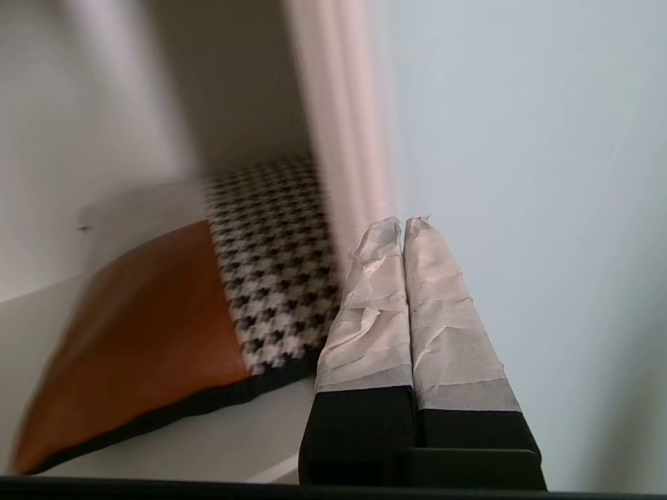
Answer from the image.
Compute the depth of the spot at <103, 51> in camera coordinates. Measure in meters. 0.614 m
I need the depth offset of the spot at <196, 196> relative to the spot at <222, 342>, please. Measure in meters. 0.276 m
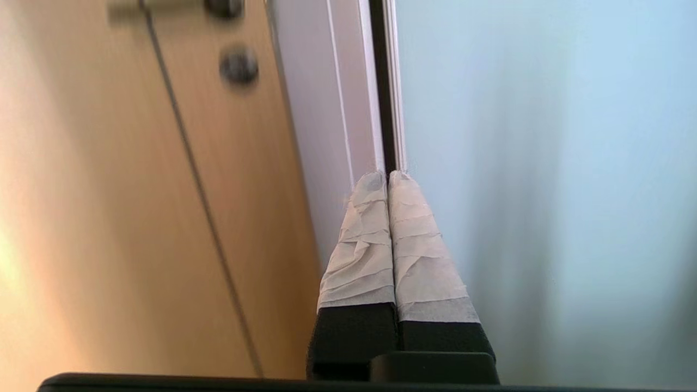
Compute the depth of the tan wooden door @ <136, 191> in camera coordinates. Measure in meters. 0.606 m
